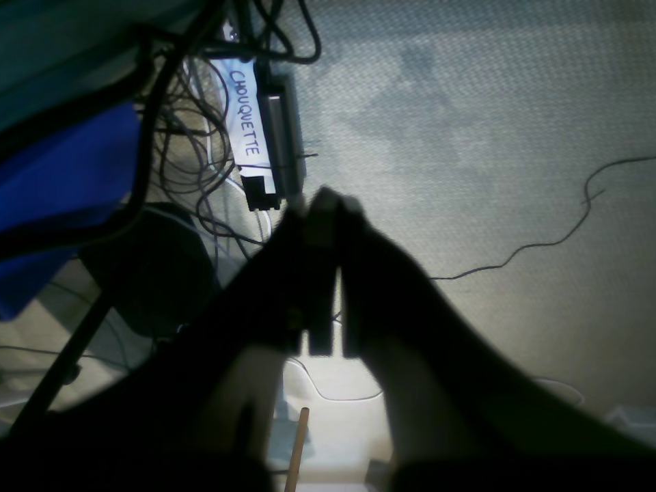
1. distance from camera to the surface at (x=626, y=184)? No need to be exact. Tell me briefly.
It's 697 mm away.
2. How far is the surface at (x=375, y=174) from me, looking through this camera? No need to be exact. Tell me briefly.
Roughly 704 mm.
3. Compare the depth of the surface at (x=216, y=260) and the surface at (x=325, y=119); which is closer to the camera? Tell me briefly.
The surface at (x=325, y=119), by the look of it.
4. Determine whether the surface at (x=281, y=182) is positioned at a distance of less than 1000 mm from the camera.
yes
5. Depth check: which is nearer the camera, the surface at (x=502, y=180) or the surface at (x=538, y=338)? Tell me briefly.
The surface at (x=502, y=180) is nearer the lens.
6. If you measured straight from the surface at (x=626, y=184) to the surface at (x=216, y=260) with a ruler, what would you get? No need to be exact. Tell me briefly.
They're about 832 mm apart.
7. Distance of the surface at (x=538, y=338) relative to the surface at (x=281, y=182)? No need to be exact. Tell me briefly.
roughly 784 mm
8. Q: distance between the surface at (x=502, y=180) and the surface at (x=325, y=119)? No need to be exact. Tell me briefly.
The distance is about 347 mm.
